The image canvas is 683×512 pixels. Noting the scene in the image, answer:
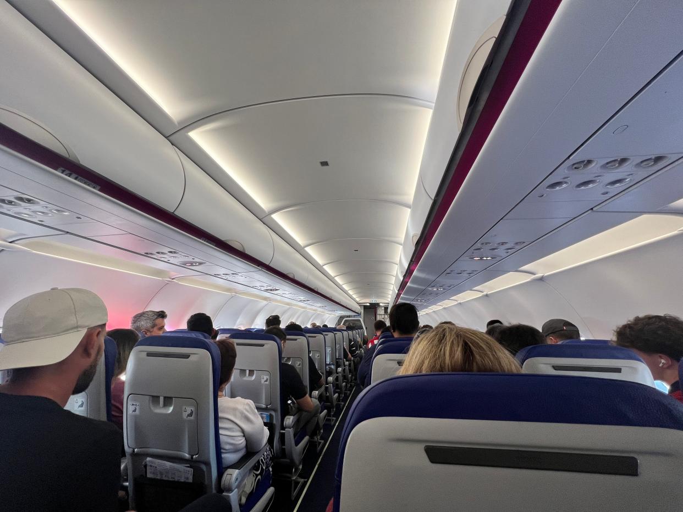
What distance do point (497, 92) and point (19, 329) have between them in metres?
2.52

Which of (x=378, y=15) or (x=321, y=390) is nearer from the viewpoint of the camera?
(x=378, y=15)

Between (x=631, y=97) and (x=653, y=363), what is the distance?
8.74 feet

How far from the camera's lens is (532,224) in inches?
133

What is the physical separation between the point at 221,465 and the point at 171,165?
2.59m

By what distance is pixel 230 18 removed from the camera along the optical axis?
2.15 meters

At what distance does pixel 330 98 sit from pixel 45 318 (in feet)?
8.55

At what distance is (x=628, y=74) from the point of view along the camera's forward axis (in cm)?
130

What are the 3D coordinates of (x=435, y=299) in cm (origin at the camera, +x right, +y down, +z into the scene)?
(338, 158, 1152)

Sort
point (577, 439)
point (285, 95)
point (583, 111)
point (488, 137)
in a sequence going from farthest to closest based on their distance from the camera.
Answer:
point (285, 95) → point (488, 137) → point (583, 111) → point (577, 439)

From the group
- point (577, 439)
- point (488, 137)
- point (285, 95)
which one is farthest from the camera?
point (285, 95)

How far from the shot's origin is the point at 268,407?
152 inches

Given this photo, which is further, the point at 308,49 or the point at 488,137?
the point at 308,49

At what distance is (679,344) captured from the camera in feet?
8.81

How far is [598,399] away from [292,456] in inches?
148

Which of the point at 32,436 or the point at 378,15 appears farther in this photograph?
the point at 378,15

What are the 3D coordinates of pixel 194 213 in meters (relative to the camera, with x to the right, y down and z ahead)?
(-1.62, -0.47, 3.53)

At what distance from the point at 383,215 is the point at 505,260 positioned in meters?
2.41

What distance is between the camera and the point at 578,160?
2023 millimetres

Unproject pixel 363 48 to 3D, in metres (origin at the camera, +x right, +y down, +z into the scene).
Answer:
(0.17, -1.58, 2.43)

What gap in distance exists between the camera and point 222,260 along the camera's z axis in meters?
5.11

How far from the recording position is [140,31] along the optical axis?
2234 mm

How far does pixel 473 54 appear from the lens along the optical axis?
158 centimetres
